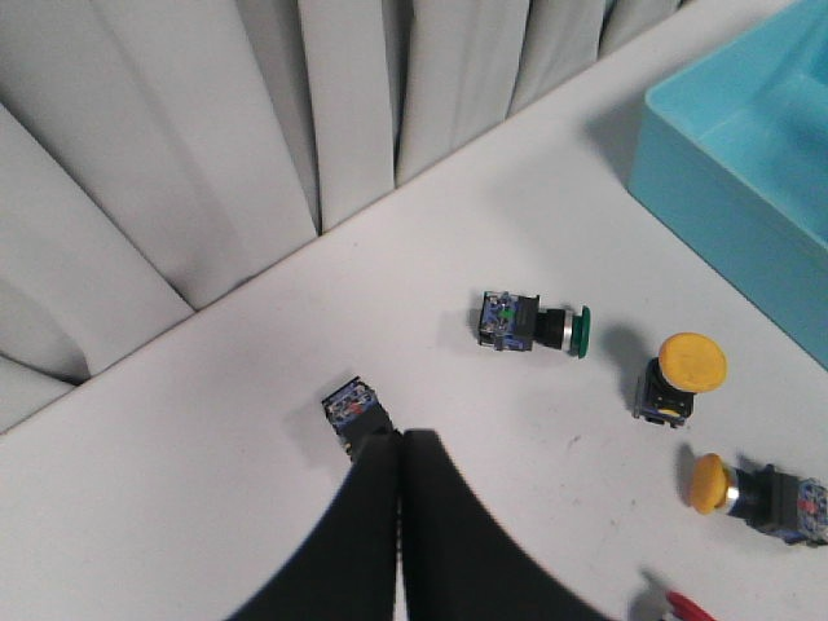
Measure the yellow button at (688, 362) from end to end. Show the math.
Real size ≈ 3.9 cm
Opposite edges: (659, 362), (726, 362)
Size in the image = 726 − 659 = 67 px
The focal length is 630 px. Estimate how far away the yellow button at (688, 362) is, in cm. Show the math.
Depth = focal length × real size / size in the image = 630 × 3.9 / 67 = 36.7 cm
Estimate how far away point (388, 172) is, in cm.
51.3
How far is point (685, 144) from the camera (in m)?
0.439
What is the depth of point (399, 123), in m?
0.478
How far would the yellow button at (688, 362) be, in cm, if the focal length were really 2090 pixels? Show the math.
Depth = focal length × real size / size in the image = 2090 × 3.9 / 67 = 121.7 cm
